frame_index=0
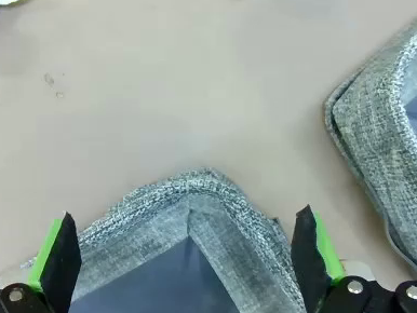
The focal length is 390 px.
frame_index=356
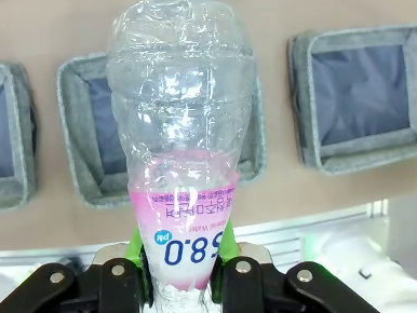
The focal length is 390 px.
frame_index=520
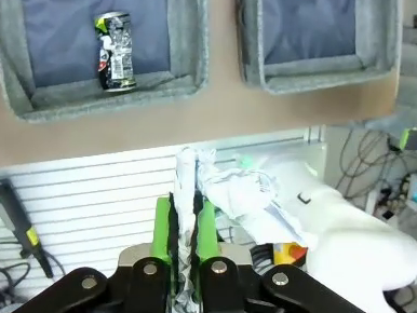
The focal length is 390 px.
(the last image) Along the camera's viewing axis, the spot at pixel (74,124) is 59 cm out.
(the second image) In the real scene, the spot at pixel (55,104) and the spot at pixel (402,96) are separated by 63 cm, point to point.
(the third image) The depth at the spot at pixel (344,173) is 204 cm.
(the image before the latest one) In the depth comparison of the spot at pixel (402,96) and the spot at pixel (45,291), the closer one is the spot at pixel (45,291).
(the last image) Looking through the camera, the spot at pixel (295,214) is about 77 cm away.
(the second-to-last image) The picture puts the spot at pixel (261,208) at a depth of 69 cm.
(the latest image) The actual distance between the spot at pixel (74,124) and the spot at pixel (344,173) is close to 173 cm.
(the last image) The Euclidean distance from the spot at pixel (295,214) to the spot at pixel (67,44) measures 53 cm.
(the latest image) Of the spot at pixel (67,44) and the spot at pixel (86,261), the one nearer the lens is the spot at pixel (67,44).
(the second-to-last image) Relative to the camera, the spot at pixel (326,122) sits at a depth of 67 cm.
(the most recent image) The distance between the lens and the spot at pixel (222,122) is 67 cm.
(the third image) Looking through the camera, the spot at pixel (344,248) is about 61 cm away.
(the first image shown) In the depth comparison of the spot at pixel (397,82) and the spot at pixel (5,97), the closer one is the spot at pixel (397,82).
